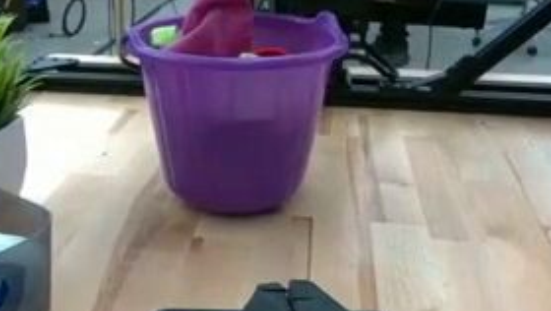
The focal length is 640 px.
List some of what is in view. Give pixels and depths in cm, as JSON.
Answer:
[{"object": "table", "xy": [479, 290], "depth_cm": 41.9}]

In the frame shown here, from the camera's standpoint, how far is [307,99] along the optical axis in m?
0.458

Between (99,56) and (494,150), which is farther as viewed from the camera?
(99,56)

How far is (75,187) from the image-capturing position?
53.3cm

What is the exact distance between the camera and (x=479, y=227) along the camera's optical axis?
49.8 cm

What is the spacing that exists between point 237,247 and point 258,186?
0.051 m

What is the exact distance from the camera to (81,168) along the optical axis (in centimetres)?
57.2

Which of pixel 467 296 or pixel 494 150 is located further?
pixel 494 150

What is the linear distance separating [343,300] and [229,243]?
10.0cm

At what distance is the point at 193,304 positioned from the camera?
390 millimetres

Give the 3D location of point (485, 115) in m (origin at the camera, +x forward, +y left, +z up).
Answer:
(0.740, -0.234, 0.044)

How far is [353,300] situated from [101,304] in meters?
0.158

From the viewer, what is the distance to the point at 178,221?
488 millimetres

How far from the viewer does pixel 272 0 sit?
0.575 meters

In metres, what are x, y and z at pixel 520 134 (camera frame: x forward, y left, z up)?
(0.691, -0.255, 0.020)

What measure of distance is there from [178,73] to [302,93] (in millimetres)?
87

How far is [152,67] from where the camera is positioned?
17.33 inches

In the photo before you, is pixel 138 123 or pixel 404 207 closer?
pixel 404 207
